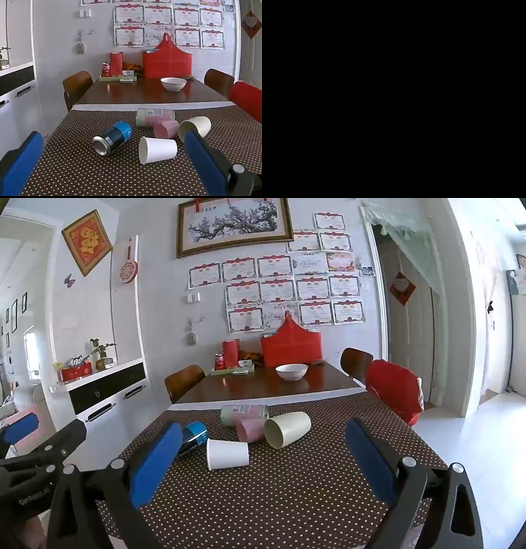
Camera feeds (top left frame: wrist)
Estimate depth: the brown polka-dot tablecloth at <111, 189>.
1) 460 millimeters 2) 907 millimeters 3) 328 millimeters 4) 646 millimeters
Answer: 3)
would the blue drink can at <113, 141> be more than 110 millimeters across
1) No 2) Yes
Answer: 1)
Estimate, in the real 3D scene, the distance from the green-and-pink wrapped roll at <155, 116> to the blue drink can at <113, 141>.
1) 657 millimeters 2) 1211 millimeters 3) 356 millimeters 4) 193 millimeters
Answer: 4)
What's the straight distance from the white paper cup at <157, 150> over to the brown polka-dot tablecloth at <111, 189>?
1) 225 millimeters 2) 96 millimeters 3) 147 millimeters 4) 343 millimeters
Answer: 3)
